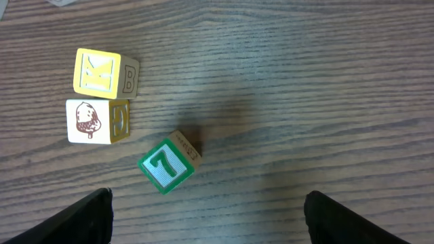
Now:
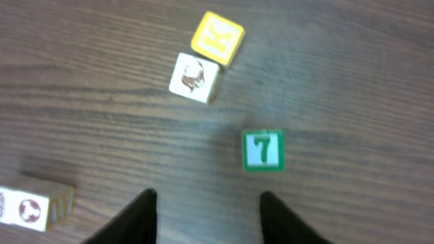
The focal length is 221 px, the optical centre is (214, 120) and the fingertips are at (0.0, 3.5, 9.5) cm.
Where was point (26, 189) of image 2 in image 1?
out of view
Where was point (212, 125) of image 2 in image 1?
[138, 157]
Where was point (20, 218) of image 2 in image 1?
out of view
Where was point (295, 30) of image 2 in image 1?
[189, 34]
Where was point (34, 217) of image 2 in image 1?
out of view
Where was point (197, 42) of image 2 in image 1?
[79, 84]
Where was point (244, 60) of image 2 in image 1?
[148, 81]
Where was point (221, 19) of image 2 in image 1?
[95, 52]
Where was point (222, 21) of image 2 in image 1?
[97, 53]
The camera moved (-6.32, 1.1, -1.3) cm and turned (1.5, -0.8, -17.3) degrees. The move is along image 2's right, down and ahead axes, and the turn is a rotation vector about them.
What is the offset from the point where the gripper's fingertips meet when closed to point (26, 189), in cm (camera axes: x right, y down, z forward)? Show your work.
Match in image 1: out of view, so can't triangulate
Depth ~ 18.6 cm
Right of the camera ~ -16.1 cm
Down from the camera ~ 5.9 cm
Offset = (right, down, depth) - fingertips = (-16.1, 5.9, 18.6) - (0.0, 3.5, 9.5) = (-16.1, 2.4, 9.1) cm
If I closed now, would that point be between the fingertips? no
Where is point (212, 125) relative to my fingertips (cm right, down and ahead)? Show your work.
Match in image 1: (138, 157)
Lens distortion: small
Without the rotation = (138, 157) rotated by (-1.5, 0.8, 17.3) degrees = (133, 139)
Shift in x = 133 - 212 = -79 px
Pixels from centre = 133 - 214 = -81 px
Depth = (focal length * move right - pixels from centre * move ahead) / shift = (221 * (-6.32) - (-81) * (-1.3)) / (-79) = (-1396.72 - 105.3) / (-79) = -1502.02 / (-79) = 19.0 cm
Right of the camera = (x - centre x) * depth / focal length = (212 - 214) * 19.0 / 221 = -0.2 cm
Down from the camera = (y - centre y) * depth / focal length = (125 - 120) * 19.0 / 221 = 0.4 cm
Offset = (right, down, depth) - fingertips = (-0.2, 0.4, 19.0) - (0.0, 3.5, 9.5) = (-0.2, -3.1, 9.5) cm
If I closed now, would that point be between the fingertips? no
